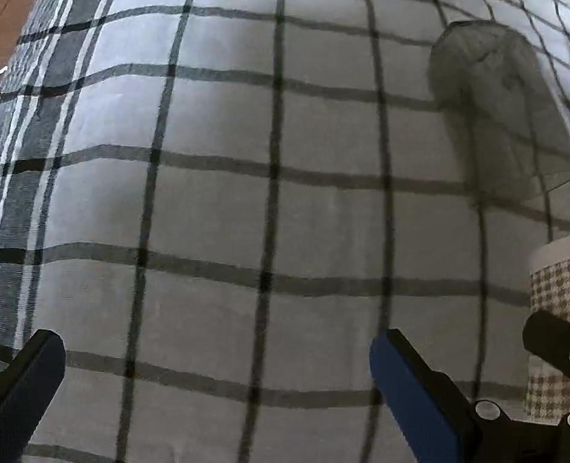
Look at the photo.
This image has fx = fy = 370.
From where the picture was taken, point [170, 304] is about 16.3 cm away.
The photo places point [18, 404] at a depth of 6.4 cm.
The direct distance between point [444, 432] and point [242, 295] works out to 11.5 cm.
Of point [444, 432] and point [291, 184], the one with the larger depth is point [291, 184].
The distance from point [18, 404] to point [131, 110] is 16.2 cm.
Relative to the camera, point [364, 52] sits at a depth of 20.7 cm.
From the viewpoint of this photo, point [131, 110] is 18.3 cm away.
Point [291, 184] and point [170, 304] are 8.1 cm apart.
